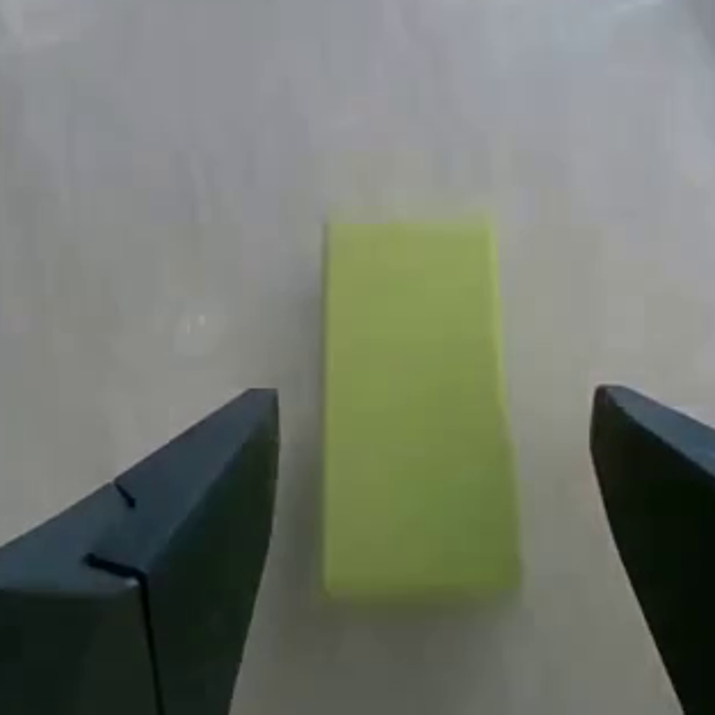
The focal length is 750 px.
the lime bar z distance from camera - 4.9 inches
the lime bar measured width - 1.2 inches
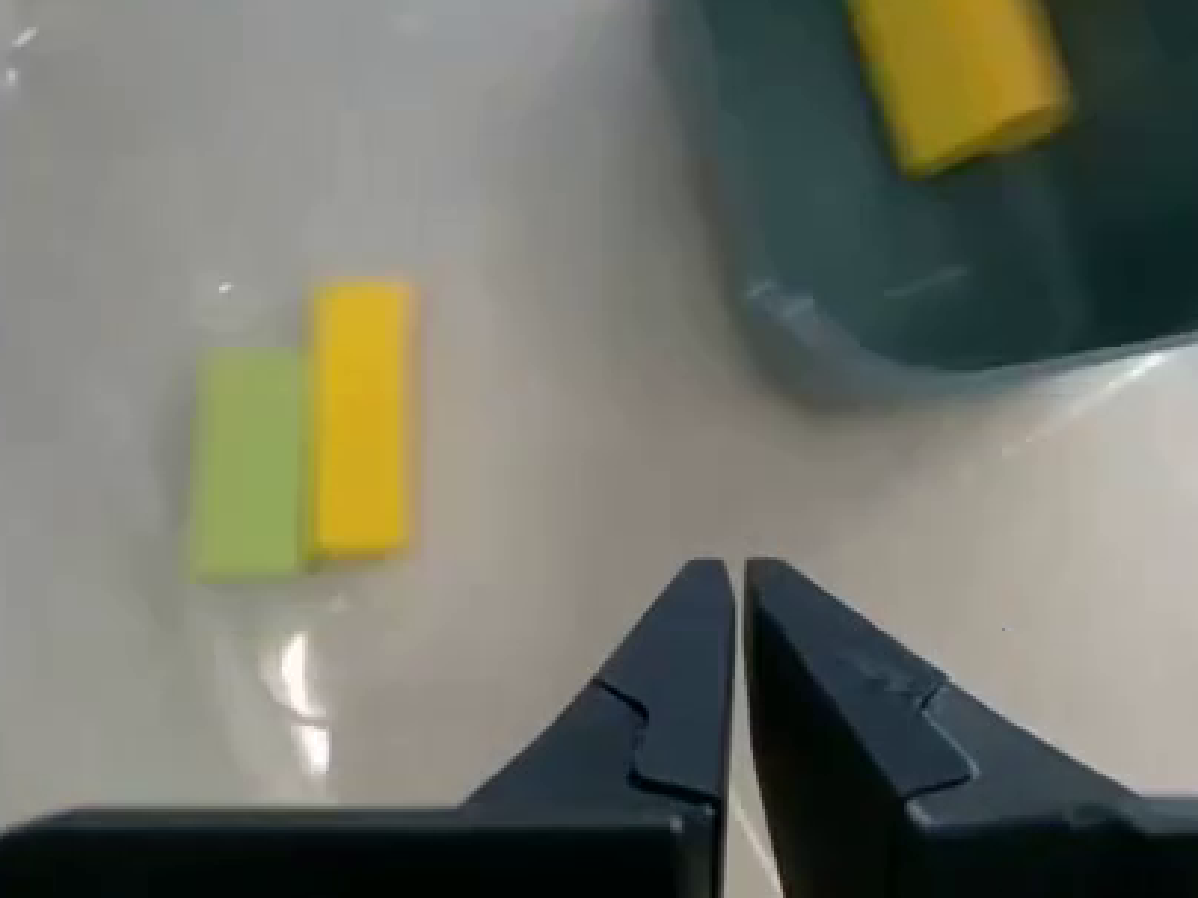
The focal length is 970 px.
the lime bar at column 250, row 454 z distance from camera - 10.3 inches
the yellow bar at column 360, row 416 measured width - 1.1 inches
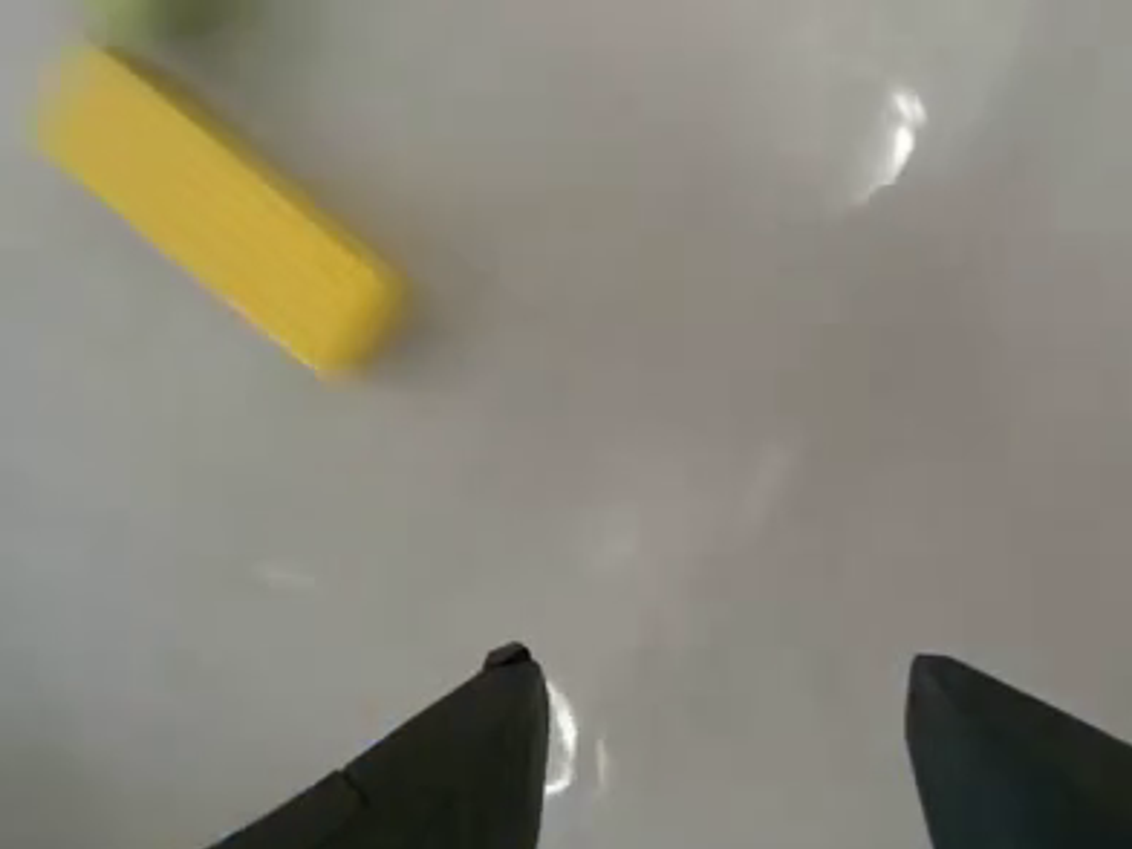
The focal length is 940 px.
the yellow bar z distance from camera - 7.6 inches
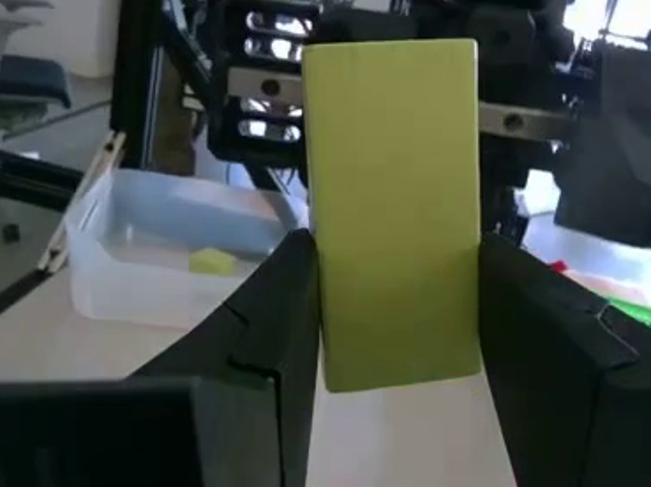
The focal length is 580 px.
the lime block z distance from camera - 3.9 inches
